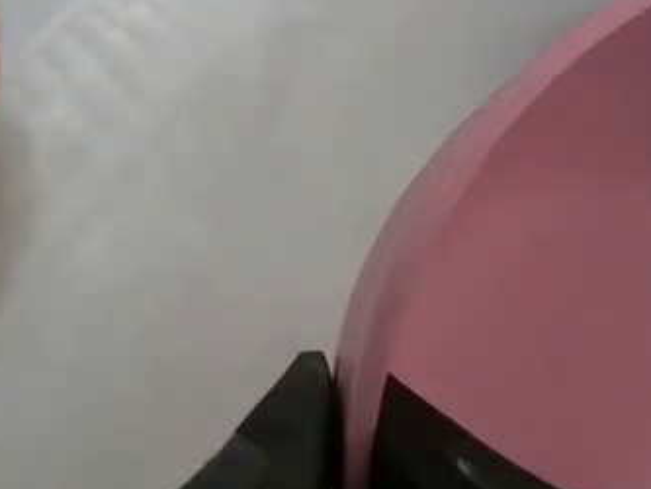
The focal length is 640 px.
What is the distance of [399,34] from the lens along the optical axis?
0.312 m

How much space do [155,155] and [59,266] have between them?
0.057m

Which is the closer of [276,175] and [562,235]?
[562,235]

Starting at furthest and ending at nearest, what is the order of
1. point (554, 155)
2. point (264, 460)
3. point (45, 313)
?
point (45, 313)
point (554, 155)
point (264, 460)

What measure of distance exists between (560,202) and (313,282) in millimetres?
162

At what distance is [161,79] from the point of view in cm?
25.2

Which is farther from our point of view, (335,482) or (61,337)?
(61,337)

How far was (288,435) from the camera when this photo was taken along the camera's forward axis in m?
0.073

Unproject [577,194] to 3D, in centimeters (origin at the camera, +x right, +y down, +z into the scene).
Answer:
(4.9, -1.0, 12.9)

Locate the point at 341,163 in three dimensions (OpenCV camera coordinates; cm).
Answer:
(0.6, -3.6, 28.9)

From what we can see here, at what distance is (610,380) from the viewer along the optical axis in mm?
140

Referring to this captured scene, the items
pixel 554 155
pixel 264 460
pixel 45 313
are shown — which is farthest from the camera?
pixel 45 313

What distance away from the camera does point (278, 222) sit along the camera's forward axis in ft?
0.891

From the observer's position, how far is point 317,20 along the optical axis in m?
0.290

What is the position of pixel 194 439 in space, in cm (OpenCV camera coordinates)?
(-5.2, 7.7, 24.3)

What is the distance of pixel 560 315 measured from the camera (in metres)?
0.133

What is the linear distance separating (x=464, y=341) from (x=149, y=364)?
15.1 centimetres

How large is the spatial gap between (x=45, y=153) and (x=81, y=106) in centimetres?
2.3

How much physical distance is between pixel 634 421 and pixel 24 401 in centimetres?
18.8

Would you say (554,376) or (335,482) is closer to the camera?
(335,482)

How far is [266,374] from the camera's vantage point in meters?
0.263

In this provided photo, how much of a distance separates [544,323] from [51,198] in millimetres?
175

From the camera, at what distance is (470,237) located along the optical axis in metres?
0.119
